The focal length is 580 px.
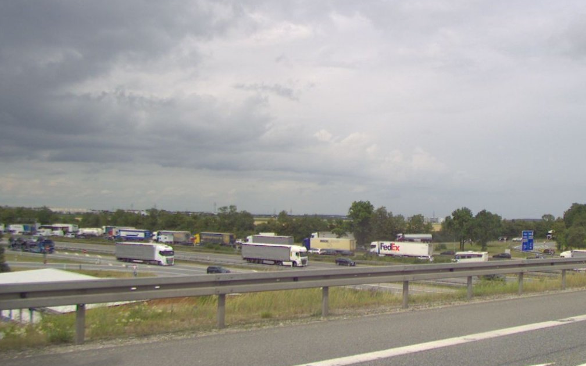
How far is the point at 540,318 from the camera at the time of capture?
9.06m

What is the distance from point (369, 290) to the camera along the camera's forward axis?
1379 centimetres

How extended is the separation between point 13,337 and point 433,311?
21.4 feet

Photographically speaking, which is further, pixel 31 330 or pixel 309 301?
pixel 309 301

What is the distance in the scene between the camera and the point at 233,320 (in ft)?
31.1

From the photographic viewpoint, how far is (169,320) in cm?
979

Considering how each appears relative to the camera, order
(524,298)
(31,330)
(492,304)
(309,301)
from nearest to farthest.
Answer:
(31,330)
(492,304)
(524,298)
(309,301)

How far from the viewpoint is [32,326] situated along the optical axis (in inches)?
399

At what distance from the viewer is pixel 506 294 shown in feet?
41.7

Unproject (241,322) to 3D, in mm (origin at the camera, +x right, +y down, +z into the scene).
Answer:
(-789, 2120, 9105)

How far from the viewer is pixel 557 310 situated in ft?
32.3

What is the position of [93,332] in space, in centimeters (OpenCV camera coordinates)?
(-288, 212, 872)

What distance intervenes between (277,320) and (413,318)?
219 centimetres

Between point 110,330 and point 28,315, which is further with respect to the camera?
point 28,315

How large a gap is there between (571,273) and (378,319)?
9923 mm

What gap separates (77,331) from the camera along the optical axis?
30.9ft

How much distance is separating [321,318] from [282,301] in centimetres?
359

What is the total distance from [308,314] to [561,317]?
14.1 feet

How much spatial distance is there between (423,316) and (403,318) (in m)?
0.52

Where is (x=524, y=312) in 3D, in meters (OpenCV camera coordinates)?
(4.04, 2.16, 9.53)

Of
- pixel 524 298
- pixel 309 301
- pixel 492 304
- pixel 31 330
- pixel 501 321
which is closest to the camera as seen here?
pixel 501 321

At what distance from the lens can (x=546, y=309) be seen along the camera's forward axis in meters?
9.95

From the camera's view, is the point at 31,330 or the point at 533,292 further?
the point at 533,292
